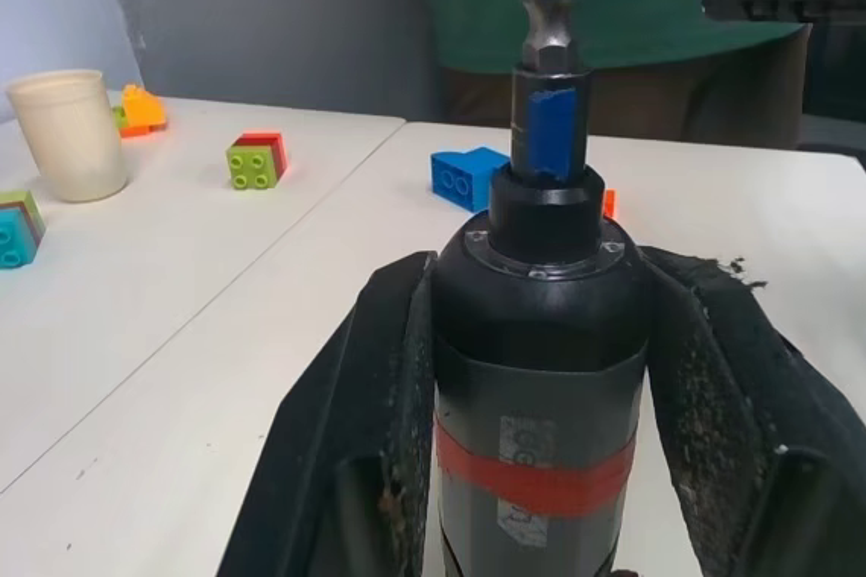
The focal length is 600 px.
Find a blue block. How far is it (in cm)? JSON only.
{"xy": [461, 173], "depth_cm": 42.1}
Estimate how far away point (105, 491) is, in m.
0.227
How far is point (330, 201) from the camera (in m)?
0.440
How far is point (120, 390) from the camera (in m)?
0.274
